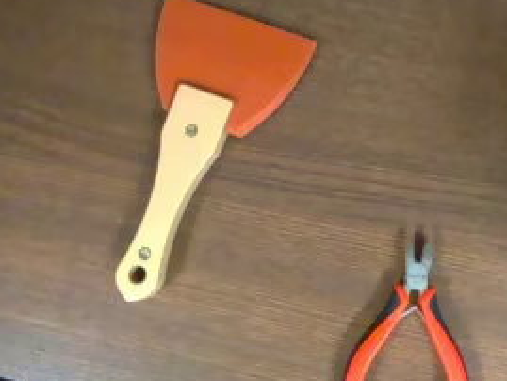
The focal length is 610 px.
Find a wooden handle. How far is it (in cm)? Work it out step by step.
Position in the image: (196, 117)
Endpoints: (139, 298), (207, 92)
Apparent size = √((207 - 139)² + (298 - 92)²) = 217 px
Real size ≈ 12.5 cm
Depth = focal length · real size / apparent size = 610 · 12.5 / 217 = 35.1 cm
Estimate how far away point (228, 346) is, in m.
0.360
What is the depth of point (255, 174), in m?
0.368
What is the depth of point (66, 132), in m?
0.380
